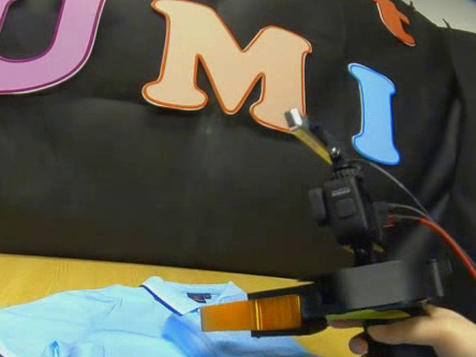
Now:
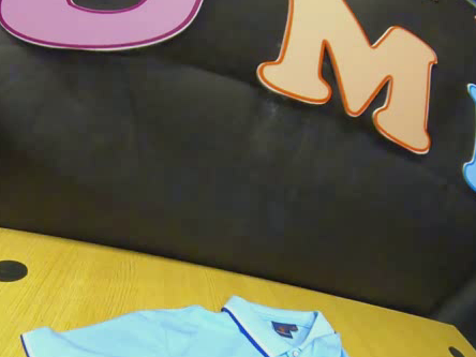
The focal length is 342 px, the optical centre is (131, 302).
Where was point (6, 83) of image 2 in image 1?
out of view
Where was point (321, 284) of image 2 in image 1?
[236, 267]
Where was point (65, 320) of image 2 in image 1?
[7, 300]
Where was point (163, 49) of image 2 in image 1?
[67, 86]
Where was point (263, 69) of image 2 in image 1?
[146, 89]
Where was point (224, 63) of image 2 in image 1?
[116, 89]
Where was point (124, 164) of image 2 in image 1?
[48, 184]
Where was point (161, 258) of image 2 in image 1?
[90, 260]
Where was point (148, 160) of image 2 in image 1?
[66, 178]
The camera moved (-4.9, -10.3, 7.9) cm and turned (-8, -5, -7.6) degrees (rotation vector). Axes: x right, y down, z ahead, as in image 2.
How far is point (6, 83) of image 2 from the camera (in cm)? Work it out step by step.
Same point in image 1: out of view, so can't triangulate
Estimated depth ≈ 35.1 cm
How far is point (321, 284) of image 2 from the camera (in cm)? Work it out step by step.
Same point in image 1: (236, 267)
Lens distortion: too large to triangulate
Estimated depth ≈ 53.6 cm
